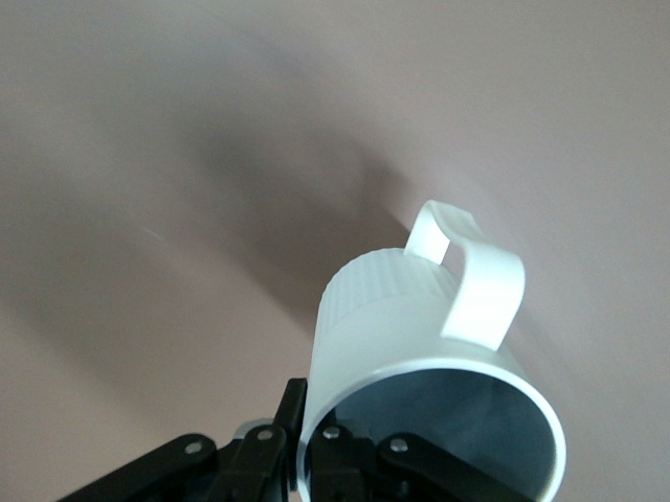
Operator: Give a pixel on the cup, and its distance along the optical axis in mm. Not visible? Then just say 'N/A'.
Robot: <419, 314>, 144 mm
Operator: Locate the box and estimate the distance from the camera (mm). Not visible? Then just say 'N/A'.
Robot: N/A
